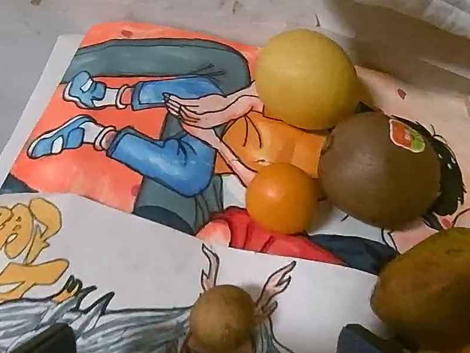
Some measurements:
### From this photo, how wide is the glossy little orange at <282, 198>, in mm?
Around 35 millimeters across.

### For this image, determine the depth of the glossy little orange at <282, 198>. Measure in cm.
I'd say 20.1 centimeters.

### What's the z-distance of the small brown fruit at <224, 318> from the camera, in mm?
The small brown fruit at <224, 318> sits about 174 millimeters away.

